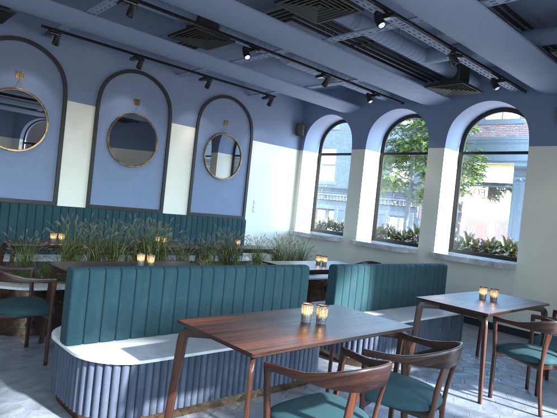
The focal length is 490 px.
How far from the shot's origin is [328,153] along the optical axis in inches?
411

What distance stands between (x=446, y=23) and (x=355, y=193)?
4.76m

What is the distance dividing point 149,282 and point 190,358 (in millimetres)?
616

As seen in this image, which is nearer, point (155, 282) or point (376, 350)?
point (155, 282)

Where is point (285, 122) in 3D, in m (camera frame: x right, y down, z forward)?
(0.14, -1.75, 10.07)

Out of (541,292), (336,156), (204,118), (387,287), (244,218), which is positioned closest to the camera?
(387,287)

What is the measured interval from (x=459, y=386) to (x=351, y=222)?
4914 millimetres

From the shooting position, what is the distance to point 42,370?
389 centimetres

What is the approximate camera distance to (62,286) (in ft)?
15.9

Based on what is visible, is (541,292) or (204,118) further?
(204,118)

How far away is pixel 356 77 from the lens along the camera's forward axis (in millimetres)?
7024

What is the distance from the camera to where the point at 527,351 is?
4152 mm

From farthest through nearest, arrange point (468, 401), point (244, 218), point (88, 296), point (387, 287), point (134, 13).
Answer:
point (244, 218) > point (387, 287) > point (134, 13) > point (468, 401) > point (88, 296)

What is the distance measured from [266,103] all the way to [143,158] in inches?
113

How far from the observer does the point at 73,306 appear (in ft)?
10.3

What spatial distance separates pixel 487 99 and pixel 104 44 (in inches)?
223

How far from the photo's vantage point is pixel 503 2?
4.40 m

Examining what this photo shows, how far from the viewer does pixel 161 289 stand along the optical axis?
3580 mm

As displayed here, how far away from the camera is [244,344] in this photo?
2547 mm

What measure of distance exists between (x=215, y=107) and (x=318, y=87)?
6.36 ft

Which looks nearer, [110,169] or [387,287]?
[387,287]

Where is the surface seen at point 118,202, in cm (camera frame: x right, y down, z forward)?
(-252, -11, 778)

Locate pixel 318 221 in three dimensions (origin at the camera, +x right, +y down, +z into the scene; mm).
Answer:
(861, 267, 10532)
